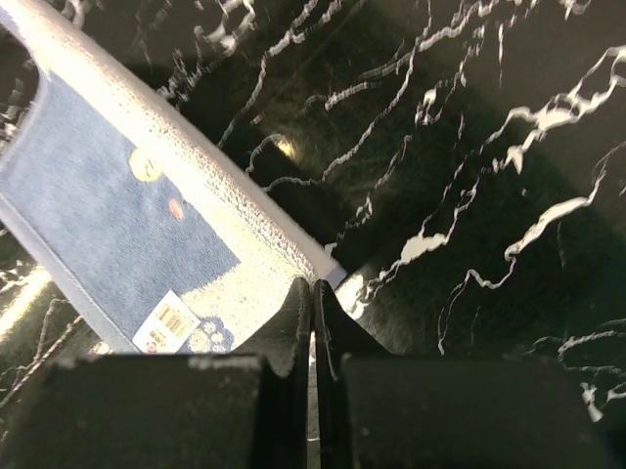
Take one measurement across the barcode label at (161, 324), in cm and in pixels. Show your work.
Physical size ~ 3.0 cm
Edge pixels: (149, 315), (183, 342)
Size in the image = sqrt((183 - 149)**2 + (342 - 315)**2) = 43 px
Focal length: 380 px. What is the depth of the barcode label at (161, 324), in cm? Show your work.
Distance = focal length * physical size / size in the image = 380 * 3.0 / 43 = 26.5 cm
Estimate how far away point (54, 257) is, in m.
0.281
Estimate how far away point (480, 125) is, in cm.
20.9
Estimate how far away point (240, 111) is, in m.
0.243
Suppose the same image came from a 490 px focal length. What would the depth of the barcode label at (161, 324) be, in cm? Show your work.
Distance = focal length * physical size / size in the image = 490 * 3.0 / 43 = 34.2 cm
